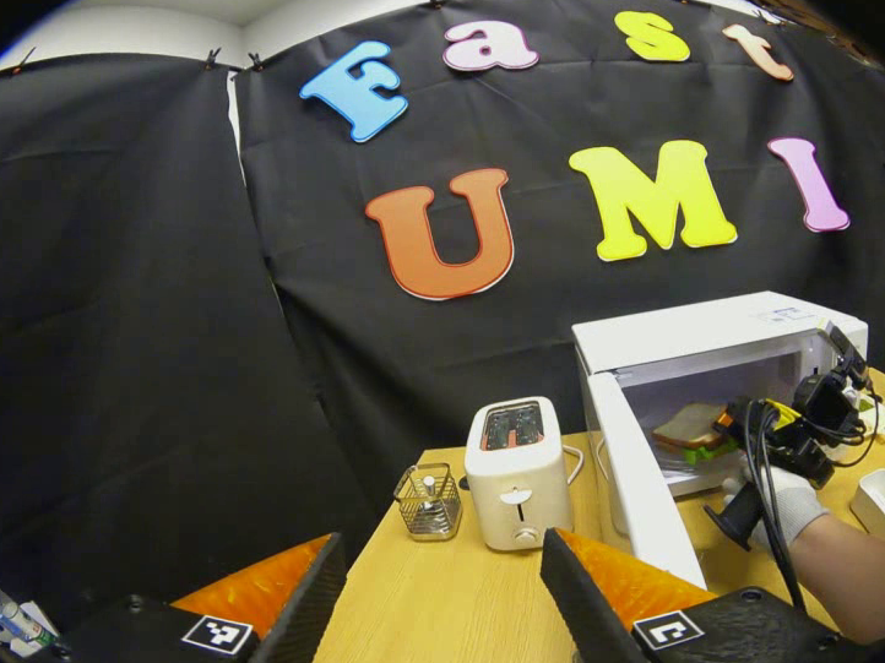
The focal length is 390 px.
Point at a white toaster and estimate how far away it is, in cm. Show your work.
Location: (516, 472)
Endpoints: (468, 482), (564, 468)
Size in the image = √((564 - 468)² + (482 - 468)²) = 97 px
True size ≈ 10.9 cm
Depth = focal length · true size / size in the image = 390 · 10.9 / 97 = 43.8 cm
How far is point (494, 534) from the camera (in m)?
0.450
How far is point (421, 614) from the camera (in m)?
0.376
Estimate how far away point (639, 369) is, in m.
0.387
